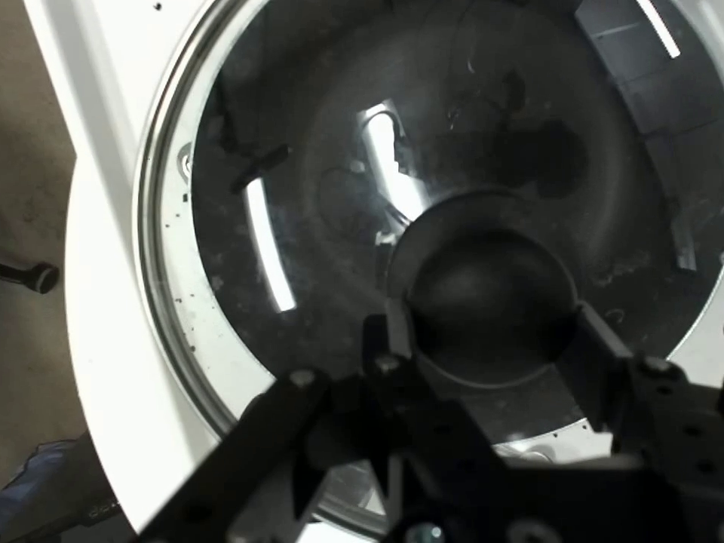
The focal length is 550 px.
How far away does the dark knob at pixel (490, 294) sit from the point where this was shot? Tell me briefly.

Depth: 15.0 centimeters.

depth from camera for pixel (22, 228)
Tell me briefly.

Around 133.0 centimeters.

Tell me the distance between the dark knob at pixel (490, 294) and pixel (39, 65). Tell me briefly.

Straight line: 134.8 centimeters.

